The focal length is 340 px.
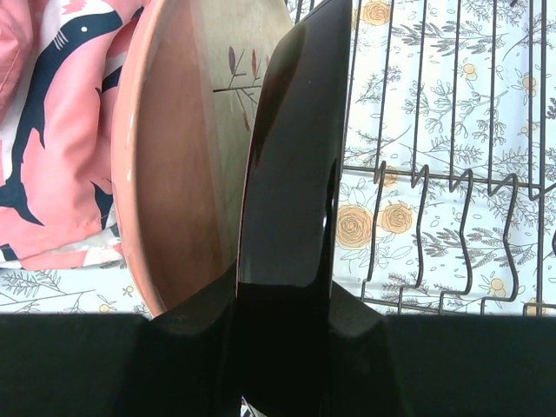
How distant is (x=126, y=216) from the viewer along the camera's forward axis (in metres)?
0.106

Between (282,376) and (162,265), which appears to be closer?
(282,376)

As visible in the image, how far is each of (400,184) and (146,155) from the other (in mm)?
252

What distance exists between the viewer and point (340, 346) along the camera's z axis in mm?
54

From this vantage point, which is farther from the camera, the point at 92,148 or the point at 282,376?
the point at 92,148

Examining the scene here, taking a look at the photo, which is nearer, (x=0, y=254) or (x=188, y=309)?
(x=188, y=309)

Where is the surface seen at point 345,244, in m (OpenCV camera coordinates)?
(0.059, 0.029, 0.303)

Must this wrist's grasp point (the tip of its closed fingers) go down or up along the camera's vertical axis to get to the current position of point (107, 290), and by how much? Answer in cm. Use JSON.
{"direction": "down", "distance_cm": 5.0}

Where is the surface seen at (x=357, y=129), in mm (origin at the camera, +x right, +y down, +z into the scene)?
(73, -77, 316)

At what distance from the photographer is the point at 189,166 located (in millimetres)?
133

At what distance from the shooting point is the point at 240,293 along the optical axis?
87 millimetres

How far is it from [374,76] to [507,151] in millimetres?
141

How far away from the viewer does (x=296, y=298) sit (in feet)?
0.272

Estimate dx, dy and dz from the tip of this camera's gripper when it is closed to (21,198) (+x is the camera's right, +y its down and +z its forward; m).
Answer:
(-0.174, -0.029, 0.081)

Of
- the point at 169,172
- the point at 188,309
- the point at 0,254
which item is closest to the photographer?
the point at 188,309

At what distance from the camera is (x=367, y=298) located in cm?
29.7

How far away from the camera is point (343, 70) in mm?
86

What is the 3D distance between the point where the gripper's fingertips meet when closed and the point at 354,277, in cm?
16.9

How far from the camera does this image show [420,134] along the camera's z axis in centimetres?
31.5

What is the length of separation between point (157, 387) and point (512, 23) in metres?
0.427

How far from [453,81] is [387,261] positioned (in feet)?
0.601

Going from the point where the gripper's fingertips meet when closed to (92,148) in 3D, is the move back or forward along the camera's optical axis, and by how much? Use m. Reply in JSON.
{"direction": "forward", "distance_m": 0.089}

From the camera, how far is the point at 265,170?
0.284ft

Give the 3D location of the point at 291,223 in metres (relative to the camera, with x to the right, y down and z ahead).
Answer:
(0.003, 0.003, 0.084)

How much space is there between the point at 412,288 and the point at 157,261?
0.800 feet

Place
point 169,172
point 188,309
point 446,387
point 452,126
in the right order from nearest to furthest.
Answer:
point 446,387, point 188,309, point 169,172, point 452,126

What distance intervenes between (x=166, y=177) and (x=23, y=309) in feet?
0.897
